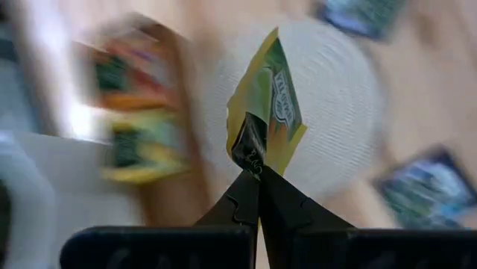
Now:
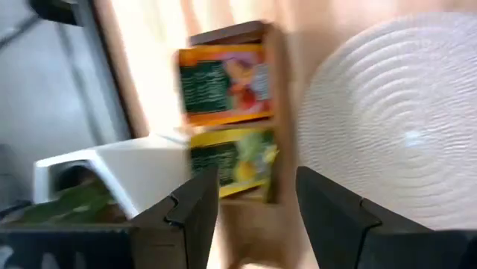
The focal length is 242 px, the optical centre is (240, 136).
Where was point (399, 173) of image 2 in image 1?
hidden
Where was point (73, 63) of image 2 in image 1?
out of view
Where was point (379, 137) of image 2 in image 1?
hidden
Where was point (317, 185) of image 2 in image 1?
on the gripper
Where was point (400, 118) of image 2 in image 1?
hidden
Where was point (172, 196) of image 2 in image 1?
on the gripper
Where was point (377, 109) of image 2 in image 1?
hidden
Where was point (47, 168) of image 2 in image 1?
out of view
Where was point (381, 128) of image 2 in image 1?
hidden
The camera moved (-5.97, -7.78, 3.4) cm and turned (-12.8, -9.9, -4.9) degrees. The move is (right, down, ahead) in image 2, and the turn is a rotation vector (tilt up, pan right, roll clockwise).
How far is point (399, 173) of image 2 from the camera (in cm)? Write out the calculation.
In image 1: hidden, so can't triangulate
Depth by eye: about 21.2 cm
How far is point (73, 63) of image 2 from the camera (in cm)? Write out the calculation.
In image 1: out of view, so can't triangulate
Depth by eye: about 36.5 cm
